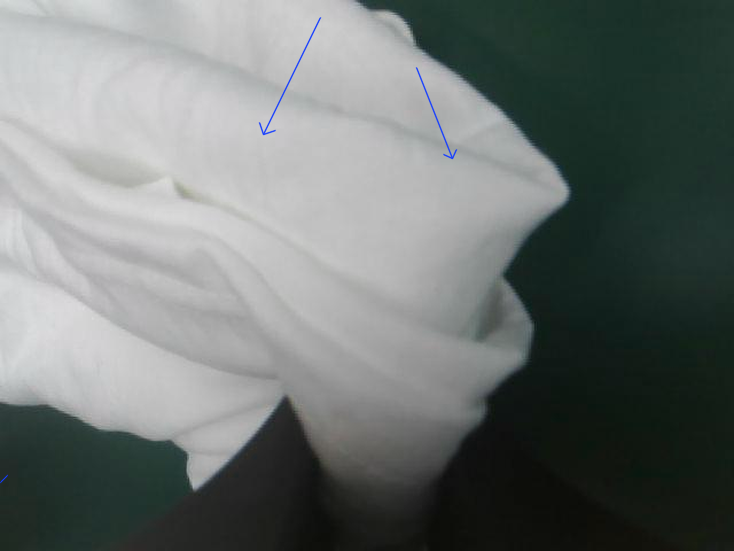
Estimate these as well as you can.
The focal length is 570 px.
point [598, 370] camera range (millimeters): 100
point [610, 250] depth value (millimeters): 96
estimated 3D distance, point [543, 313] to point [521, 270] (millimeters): 9
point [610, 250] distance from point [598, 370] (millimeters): 21
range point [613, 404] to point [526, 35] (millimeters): 66
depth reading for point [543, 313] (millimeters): 105
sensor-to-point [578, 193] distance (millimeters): 98
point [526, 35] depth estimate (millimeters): 100
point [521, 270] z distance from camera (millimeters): 107
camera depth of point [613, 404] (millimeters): 99
